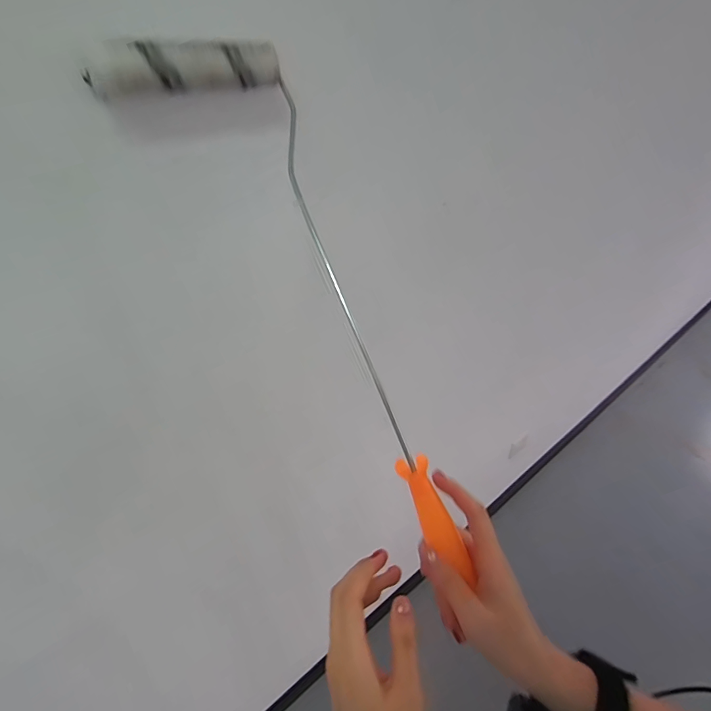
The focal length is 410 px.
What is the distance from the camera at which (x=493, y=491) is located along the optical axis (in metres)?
1.412

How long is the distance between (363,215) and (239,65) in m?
1.055

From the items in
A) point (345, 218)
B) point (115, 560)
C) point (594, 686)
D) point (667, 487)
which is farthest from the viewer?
point (667, 487)

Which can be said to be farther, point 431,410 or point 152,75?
point 431,410

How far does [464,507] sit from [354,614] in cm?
11.6

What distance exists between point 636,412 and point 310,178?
1746mm

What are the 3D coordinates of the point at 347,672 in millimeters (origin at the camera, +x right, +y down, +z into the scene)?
(-6, 218, 285)

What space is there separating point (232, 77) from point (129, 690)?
3.390ft

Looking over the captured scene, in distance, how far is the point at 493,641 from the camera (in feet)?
0.991

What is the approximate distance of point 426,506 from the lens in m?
0.340

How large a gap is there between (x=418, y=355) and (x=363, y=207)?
0.531 metres

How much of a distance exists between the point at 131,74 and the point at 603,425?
83.90 inches

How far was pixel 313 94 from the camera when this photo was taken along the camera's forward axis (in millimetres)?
1123

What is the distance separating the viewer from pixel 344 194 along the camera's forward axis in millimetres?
1333

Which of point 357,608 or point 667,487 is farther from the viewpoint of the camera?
point 667,487

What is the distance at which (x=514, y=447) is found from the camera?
4.548 ft

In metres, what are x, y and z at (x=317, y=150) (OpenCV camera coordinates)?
(-0.114, -0.609, 1.234)

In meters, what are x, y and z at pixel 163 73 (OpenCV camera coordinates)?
(-0.151, -0.222, 0.326)

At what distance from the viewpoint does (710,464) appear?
175.2 centimetres

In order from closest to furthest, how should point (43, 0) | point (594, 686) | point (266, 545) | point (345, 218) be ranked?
1. point (594, 686)
2. point (43, 0)
3. point (266, 545)
4. point (345, 218)

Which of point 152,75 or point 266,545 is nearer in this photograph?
point 152,75

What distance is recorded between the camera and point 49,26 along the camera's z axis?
47.8 centimetres

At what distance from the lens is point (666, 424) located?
6.077ft
